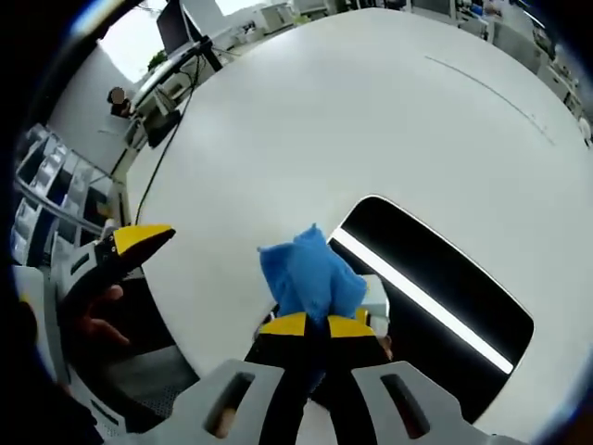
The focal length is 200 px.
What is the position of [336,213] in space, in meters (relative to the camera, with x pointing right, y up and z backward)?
(0.023, 0.011, -0.160)

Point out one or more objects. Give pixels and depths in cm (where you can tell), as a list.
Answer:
- dark rectangular mirror [435, 297]
- cable [157, 169]
- crumpled blue cleaning cloth [310, 273]: 11.8 cm
- round white table [324, 120]: 19.7 cm

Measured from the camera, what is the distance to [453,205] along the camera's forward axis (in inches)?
5.36

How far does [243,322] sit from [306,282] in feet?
0.267

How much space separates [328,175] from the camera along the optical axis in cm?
17.3

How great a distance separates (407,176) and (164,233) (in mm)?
199

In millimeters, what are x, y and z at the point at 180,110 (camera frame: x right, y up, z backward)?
(-308, 280, -334)

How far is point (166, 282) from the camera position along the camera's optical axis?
0.610 ft

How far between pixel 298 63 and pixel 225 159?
0.238 meters

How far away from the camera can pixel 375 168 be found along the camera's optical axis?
0.539ft

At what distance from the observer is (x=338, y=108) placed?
0.656 ft

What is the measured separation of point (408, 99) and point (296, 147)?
156mm

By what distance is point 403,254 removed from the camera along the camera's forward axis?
0.132 m

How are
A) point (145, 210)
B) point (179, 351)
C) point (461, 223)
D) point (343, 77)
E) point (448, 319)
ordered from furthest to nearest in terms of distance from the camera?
1. point (145, 210)
2. point (343, 77)
3. point (179, 351)
4. point (461, 223)
5. point (448, 319)

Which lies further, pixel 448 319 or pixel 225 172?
pixel 225 172

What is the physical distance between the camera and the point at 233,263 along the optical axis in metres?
0.170

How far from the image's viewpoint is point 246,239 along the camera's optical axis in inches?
6.85

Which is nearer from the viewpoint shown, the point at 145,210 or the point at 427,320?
the point at 427,320
